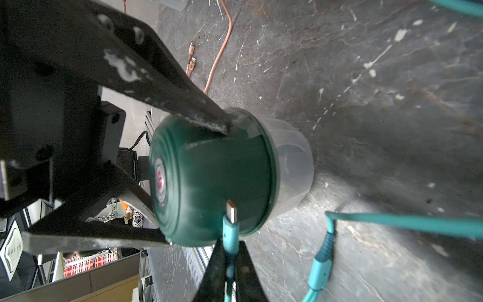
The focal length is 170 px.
Is the dark green dome-shaped grinder @ (x=208, y=168) sitting left or right of the fingertips?
Answer:
left
Determine if the end effector, advanced 0.02m along its pointing direction, would still be short of the dark green dome-shaped grinder @ (x=208, y=168). True or false?
Answer:
False.
